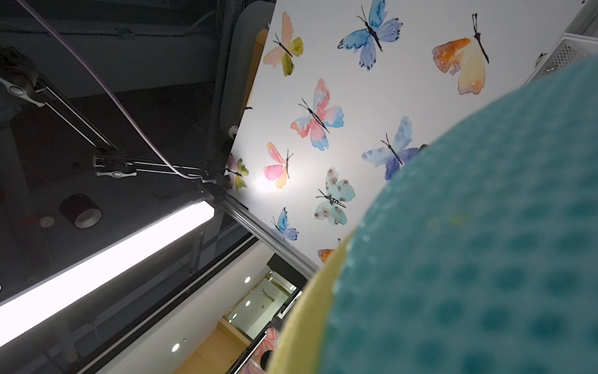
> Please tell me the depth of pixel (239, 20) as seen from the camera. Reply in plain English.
The estimated depth of pixel (239, 20) from the camera is 233.8 centimeters.
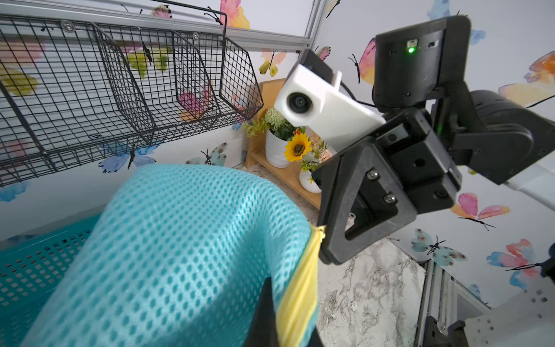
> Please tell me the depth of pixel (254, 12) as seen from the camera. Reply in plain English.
The estimated depth of pixel (254, 12) from the camera is 47.8 centimeters.
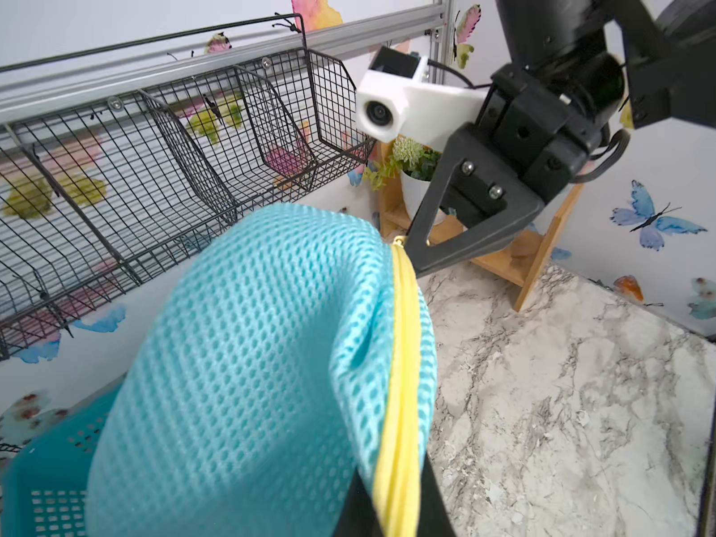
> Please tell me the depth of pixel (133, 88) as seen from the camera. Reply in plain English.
The estimated depth of pixel (133, 88) from the camera is 35.6 centimeters.
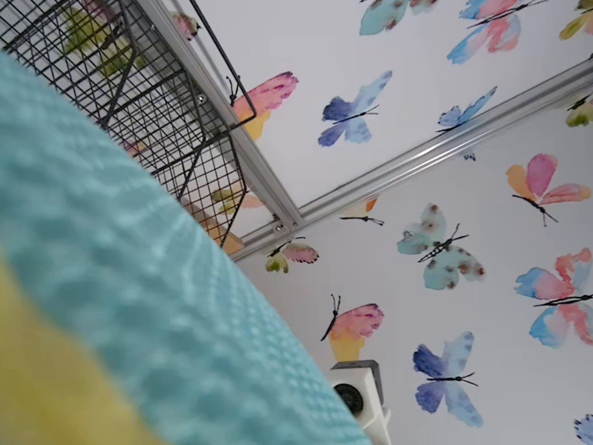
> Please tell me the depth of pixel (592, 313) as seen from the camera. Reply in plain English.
The estimated depth of pixel (592, 313) from the camera is 73.3 centimeters.
